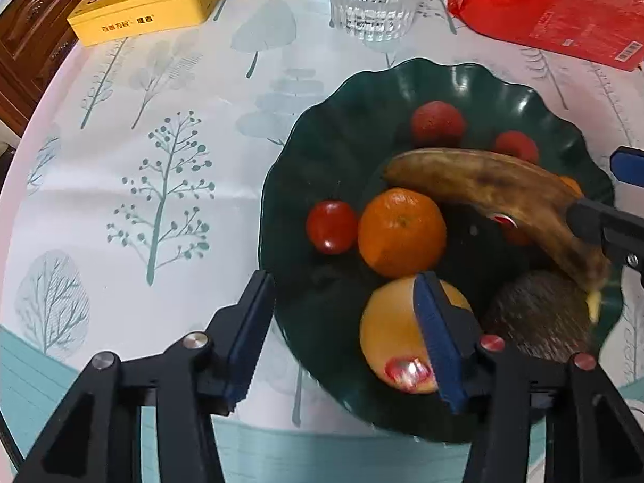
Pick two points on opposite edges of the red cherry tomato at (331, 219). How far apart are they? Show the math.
Physical span ≈ 2.8 cm
Endpoints: (331, 200), (331, 254)
Span in the image = 254 − 200 = 54 px
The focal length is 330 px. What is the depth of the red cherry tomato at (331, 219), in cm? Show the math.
Depth = focal length × physical span ÷ span in the image = 330 × 2.8 ÷ 54 = 17.1 cm
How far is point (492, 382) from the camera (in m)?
0.06
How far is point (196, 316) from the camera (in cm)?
17.0
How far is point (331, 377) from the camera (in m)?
0.14
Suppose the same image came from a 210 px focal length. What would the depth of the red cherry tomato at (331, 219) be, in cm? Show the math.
Depth = focal length × physical span ÷ span in the image = 210 × 2.8 ÷ 54 = 10.9 cm
